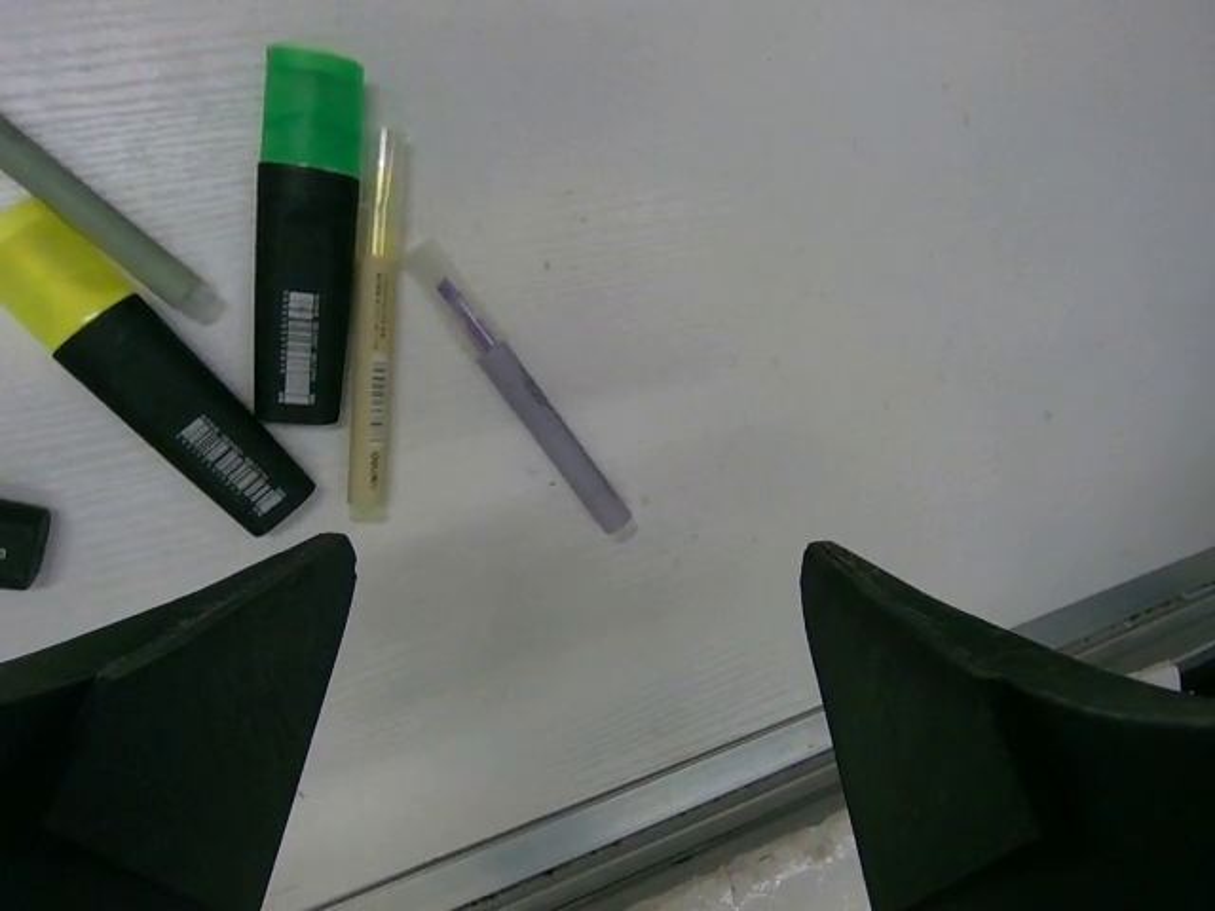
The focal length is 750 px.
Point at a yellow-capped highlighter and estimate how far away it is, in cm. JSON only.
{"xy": [61, 289], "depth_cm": 19.2}
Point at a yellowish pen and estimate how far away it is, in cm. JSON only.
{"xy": [386, 181], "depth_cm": 22.2}
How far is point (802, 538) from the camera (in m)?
0.291
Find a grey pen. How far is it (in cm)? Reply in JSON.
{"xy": [428, 264], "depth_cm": 23.1}
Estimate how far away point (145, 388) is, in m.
0.201
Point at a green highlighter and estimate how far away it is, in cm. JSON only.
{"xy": [310, 166], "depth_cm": 20.5}
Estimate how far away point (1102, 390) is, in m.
0.332
